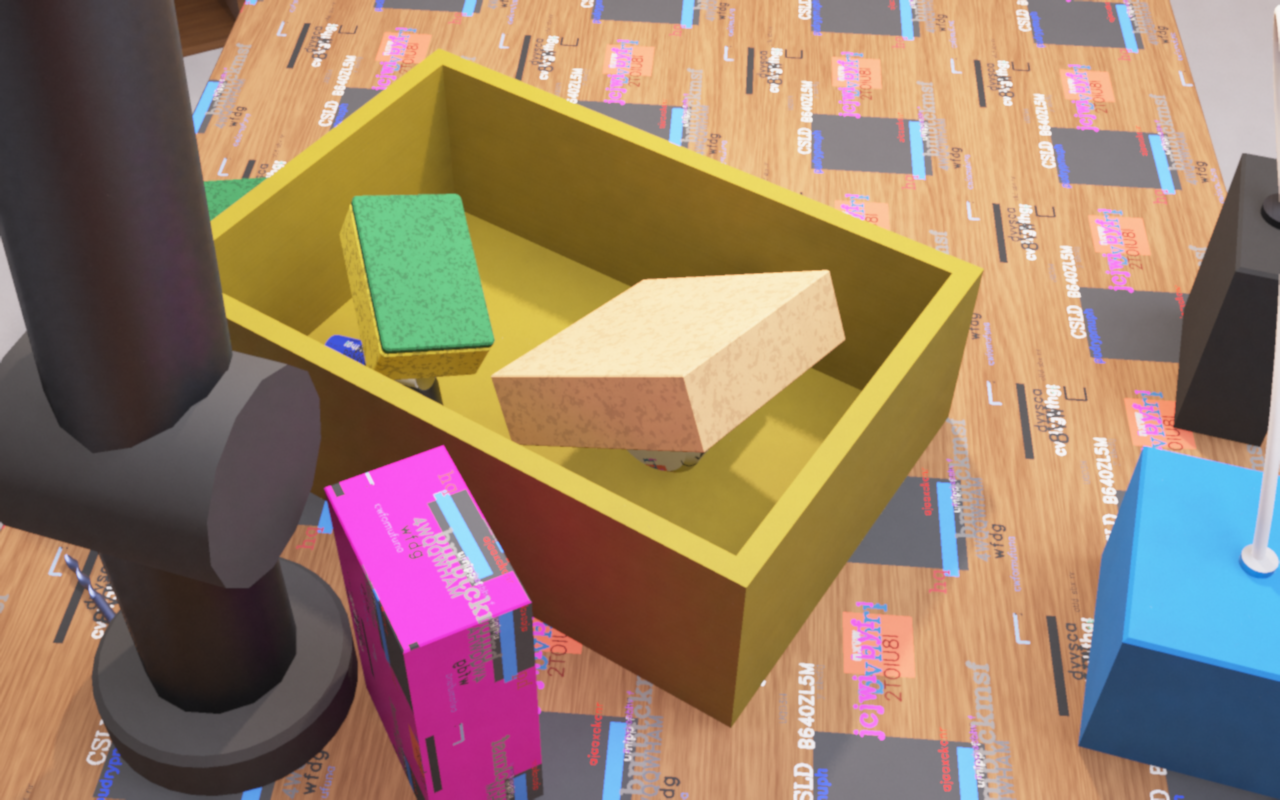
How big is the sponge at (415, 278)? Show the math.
True size ≈ 10.5 cm
Endpoints: (398, 195), (435, 376)
Size in the image = √((435 − 398)² + (376 − 195)²) = 185 px
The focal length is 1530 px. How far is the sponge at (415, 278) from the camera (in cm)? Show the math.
Depth = focal length × true size ÷ size in the image = 1530 × 10.5 ÷ 185 = 86.8 cm
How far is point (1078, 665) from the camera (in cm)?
80.8
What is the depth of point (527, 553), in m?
0.784
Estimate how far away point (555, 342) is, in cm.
82.6
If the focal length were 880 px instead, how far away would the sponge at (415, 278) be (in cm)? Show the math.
Depth = focal length × true size ÷ size in the image = 880 × 10.5 ÷ 185 = 49.9 cm
